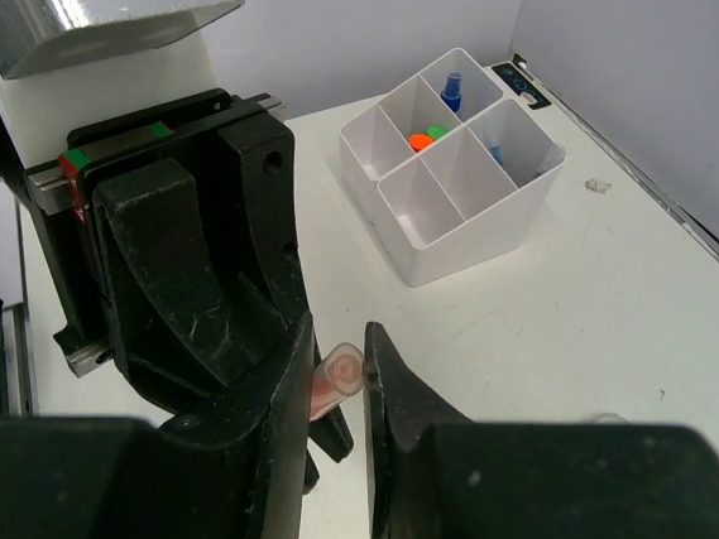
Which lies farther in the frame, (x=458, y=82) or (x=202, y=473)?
(x=458, y=82)

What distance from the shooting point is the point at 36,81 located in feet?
0.35

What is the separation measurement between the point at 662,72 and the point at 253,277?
2.054 ft

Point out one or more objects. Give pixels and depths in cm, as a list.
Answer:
- white organiser tray (463, 241): 45.6 cm

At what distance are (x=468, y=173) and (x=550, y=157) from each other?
84 mm

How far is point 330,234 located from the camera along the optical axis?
1.707 ft

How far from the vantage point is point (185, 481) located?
0.04 m

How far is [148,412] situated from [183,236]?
35.1cm

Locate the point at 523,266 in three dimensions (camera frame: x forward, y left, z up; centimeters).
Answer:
(50.1, -16.6, 0.2)

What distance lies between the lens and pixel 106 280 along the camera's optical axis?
0.13 meters

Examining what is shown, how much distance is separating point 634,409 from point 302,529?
297 millimetres

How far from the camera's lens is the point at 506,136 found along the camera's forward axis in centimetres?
49.4

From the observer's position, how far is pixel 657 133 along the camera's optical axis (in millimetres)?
616

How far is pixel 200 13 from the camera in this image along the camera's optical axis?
97mm

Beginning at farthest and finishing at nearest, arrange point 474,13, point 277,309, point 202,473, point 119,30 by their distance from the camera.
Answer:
point 474,13 → point 277,309 → point 119,30 → point 202,473

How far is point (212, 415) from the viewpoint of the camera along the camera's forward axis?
3.04 inches

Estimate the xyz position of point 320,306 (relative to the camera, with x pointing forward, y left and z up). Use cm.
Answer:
(47.5, 3.8, -3.5)

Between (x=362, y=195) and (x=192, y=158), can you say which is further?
(x=362, y=195)
